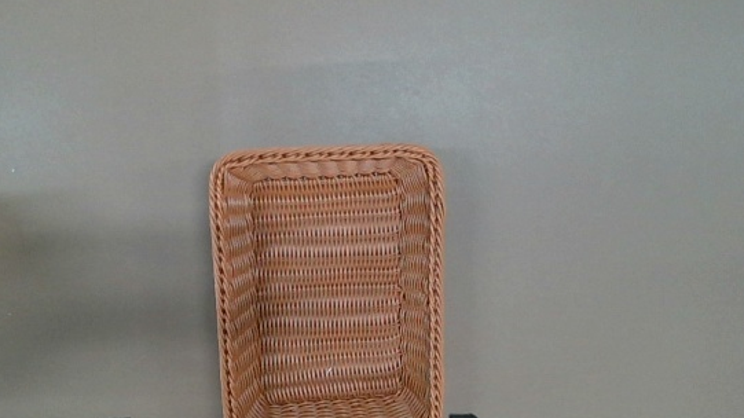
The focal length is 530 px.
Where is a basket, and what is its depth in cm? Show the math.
Pixel: (329, 233)
Edge pixels: (218, 303), (440, 295)
Apparent span = √((440 − 218)² + (303 − 295)²) = 222 px
True span ≈ 24.5 cm
Distance = focal length × true span ÷ apparent span = 530 × 24.5 ÷ 222 = 58.5 cm
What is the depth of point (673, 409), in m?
0.66
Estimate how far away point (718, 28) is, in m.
0.58
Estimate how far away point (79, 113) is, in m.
0.60
